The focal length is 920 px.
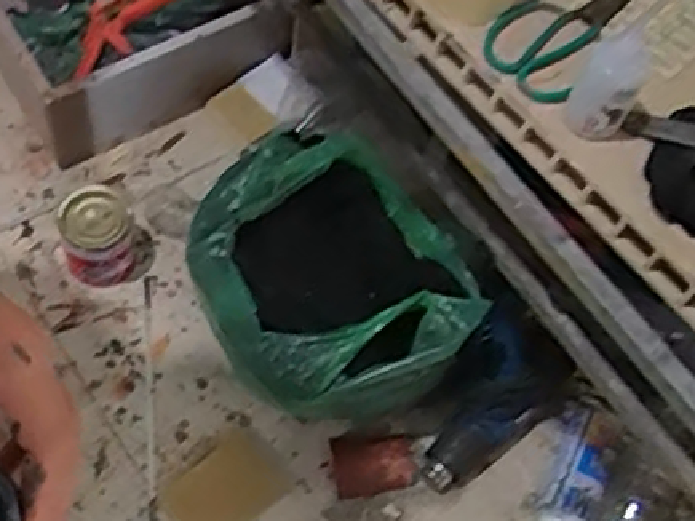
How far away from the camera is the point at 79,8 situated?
1335mm

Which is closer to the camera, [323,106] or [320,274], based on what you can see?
[320,274]

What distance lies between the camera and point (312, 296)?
1.056 m

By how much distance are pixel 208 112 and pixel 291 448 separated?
1.676ft

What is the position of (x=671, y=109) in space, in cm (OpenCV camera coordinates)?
(26.3, -12.1, 83.0)

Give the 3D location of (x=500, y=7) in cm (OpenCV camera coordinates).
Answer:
(12.5, -21.2, 83.9)

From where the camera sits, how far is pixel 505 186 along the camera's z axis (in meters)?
0.828

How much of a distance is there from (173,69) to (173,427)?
0.530 meters

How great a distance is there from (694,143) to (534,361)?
40.8 centimetres

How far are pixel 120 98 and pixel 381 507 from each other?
0.690 metres

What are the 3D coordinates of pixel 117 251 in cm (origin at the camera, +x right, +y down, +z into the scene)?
(-29.0, -1.2, 113.7)

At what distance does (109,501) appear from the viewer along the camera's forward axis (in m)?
1.071

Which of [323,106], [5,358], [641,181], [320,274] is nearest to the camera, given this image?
[5,358]

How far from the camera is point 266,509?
111.0 centimetres

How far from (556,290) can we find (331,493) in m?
0.361

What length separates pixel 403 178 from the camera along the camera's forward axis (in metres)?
1.167

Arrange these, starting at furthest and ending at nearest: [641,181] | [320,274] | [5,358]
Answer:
[320,274] → [641,181] → [5,358]

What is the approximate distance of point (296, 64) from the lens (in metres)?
1.327

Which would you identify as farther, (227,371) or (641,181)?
(227,371)

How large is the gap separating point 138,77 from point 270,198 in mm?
401

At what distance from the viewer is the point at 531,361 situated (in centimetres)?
114.4

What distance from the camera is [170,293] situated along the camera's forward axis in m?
1.222
